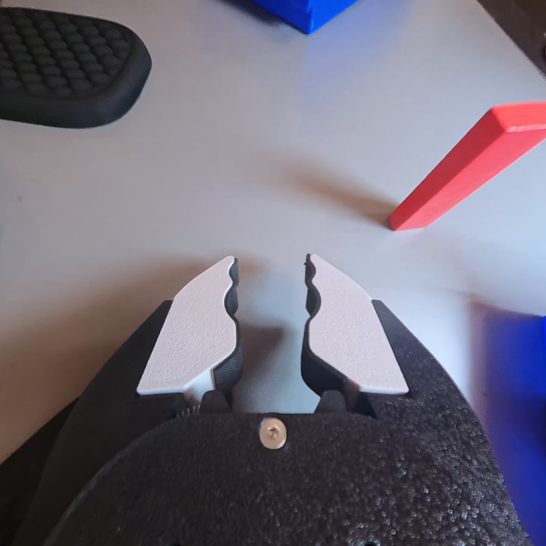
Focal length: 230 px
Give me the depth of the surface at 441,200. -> About 149 mm.
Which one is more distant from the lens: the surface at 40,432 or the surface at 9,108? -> The surface at 9,108.
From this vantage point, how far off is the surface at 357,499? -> About 41 mm.
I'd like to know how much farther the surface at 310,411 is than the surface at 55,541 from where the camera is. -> About 106 mm.
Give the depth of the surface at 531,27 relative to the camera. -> About 276 mm.
